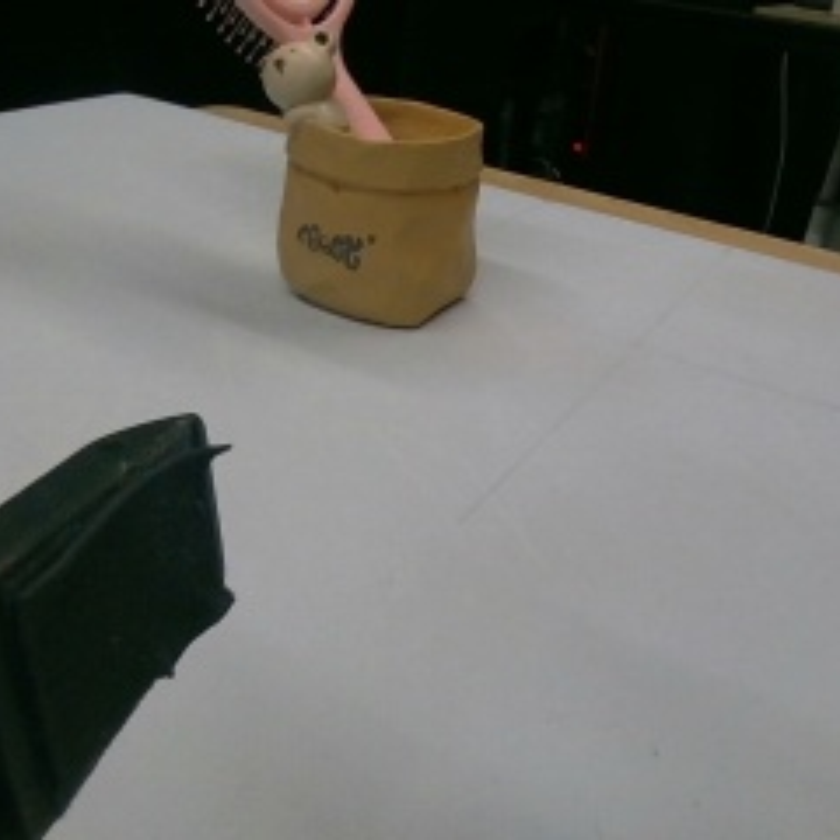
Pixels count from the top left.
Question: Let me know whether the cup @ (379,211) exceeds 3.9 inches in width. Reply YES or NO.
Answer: NO.

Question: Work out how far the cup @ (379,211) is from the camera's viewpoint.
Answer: 11.4 inches.

